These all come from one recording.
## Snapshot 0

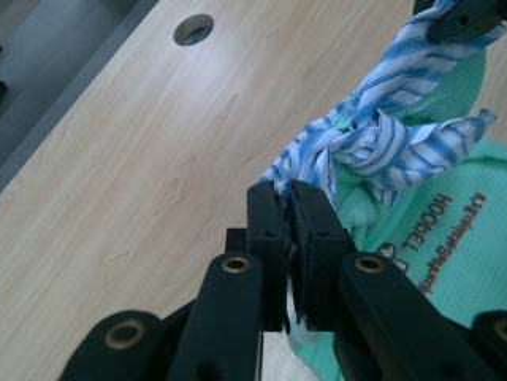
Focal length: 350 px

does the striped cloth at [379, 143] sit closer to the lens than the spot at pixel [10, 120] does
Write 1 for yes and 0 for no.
1
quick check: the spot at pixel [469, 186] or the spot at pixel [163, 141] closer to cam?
The spot at pixel [469, 186] is nearer.
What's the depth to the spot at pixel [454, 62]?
I'd say 11.6 centimeters.
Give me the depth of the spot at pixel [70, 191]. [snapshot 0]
About 33.0 centimeters from the camera.
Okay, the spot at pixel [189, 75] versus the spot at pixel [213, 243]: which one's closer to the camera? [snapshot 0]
The spot at pixel [213, 243], by the look of it.
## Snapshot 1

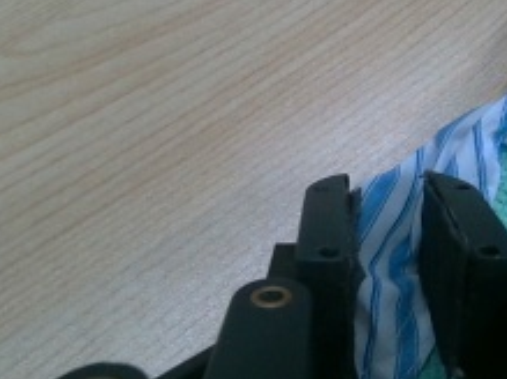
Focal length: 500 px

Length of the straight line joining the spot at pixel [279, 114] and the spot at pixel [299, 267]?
About 6.0 centimeters, straight-line.
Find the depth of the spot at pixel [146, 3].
About 13.7 centimeters from the camera.
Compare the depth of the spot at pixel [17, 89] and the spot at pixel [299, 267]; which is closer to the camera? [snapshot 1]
Closer: the spot at pixel [299, 267]
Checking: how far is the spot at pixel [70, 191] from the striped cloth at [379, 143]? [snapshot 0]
Roughly 31.4 centimeters.
